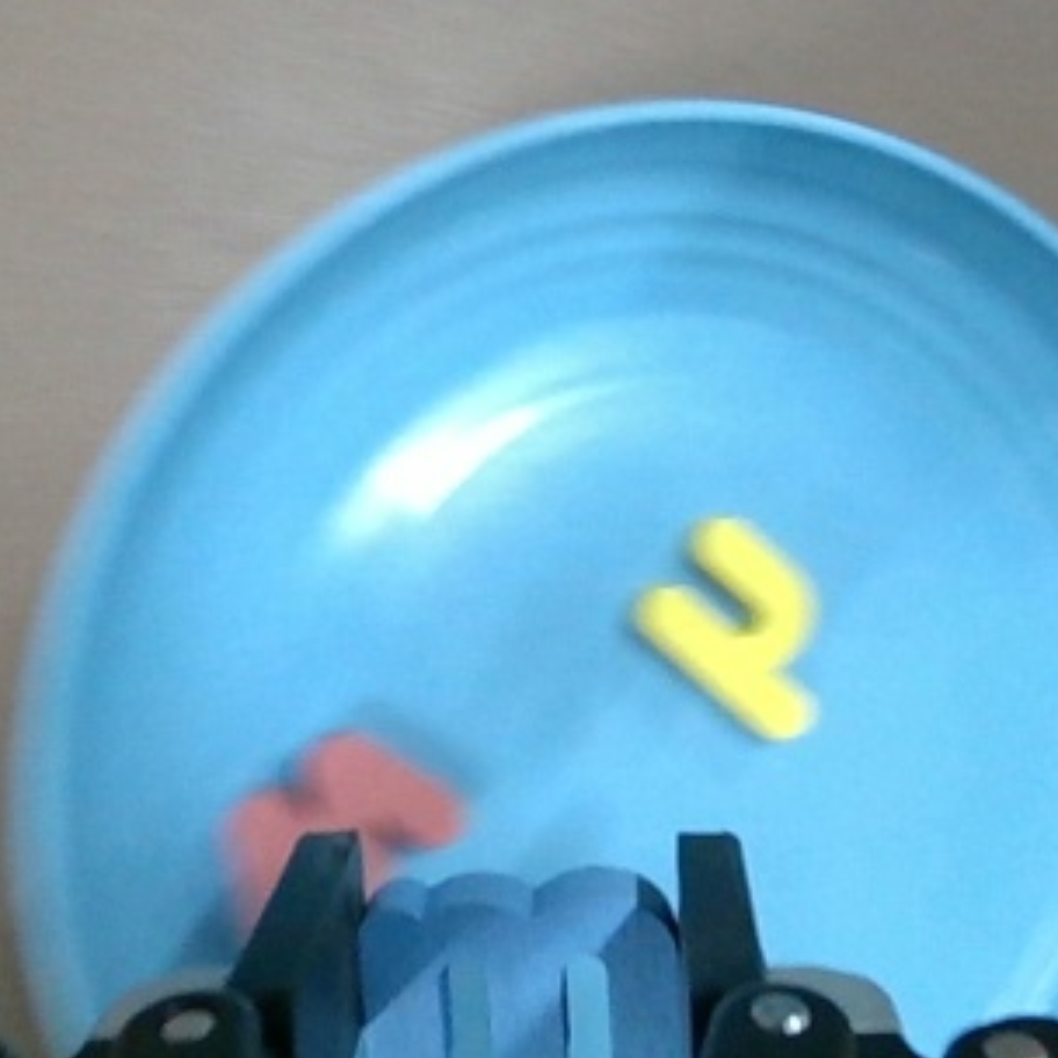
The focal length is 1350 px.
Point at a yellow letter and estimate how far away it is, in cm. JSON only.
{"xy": [736, 628], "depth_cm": 22.0}
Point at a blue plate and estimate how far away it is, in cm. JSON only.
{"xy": [948, 363], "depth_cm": 23.1}
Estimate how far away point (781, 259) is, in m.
0.223
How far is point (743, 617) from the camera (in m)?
0.223
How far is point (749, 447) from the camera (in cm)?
22.6
